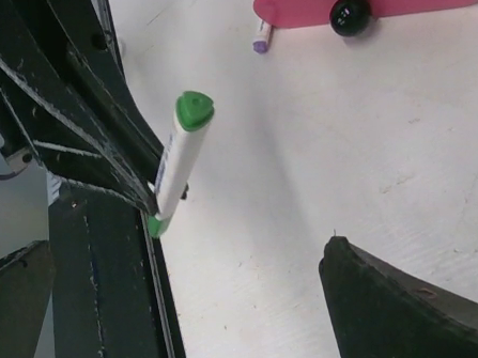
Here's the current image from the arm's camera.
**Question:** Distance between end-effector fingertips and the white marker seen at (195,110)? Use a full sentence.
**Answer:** The gap from the gripper tips to the white marker seen at (195,110) is around 0.044 m.

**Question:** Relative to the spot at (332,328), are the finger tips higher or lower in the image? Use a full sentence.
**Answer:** The finger tips are higher in the image.

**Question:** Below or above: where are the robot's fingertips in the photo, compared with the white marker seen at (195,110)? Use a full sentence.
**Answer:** In the photo, the robot's fingertips are below the white marker seen at (195,110).

